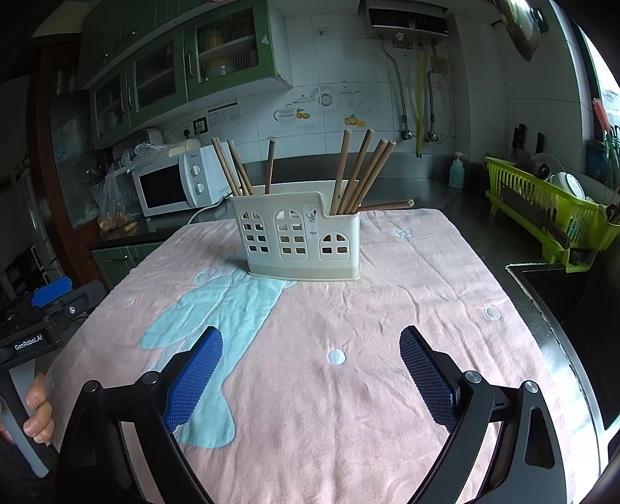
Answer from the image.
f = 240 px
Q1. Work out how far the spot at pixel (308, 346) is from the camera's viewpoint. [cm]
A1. I'd estimate 26.9 centimeters.

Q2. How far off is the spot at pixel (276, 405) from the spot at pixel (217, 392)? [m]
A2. Somewhere around 0.069 meters.

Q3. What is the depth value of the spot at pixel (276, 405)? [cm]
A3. Around 20.6 centimeters.

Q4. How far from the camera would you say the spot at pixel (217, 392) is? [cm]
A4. It's 22.0 centimeters away.

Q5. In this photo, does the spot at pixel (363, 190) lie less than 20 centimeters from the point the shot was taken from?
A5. Nope.

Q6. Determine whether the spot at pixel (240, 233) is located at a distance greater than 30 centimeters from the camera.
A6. Yep.

